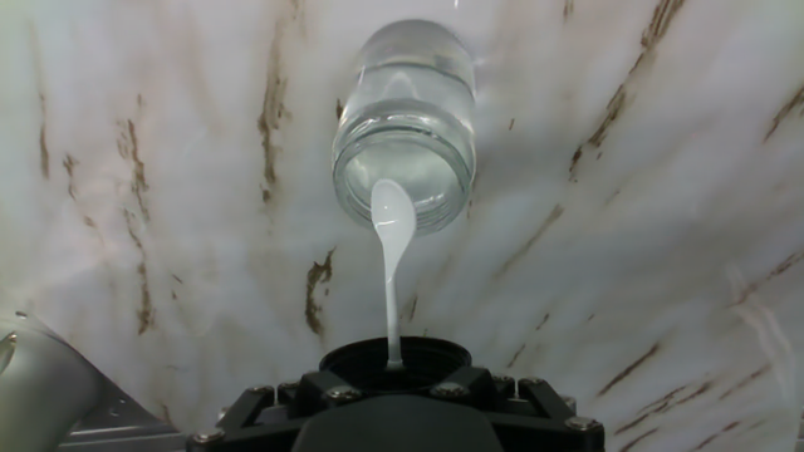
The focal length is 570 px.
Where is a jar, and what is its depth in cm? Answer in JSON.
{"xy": [403, 142], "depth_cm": 22.9}
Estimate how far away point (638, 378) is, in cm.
50.0
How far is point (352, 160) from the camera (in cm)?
23.6
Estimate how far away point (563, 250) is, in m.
0.40
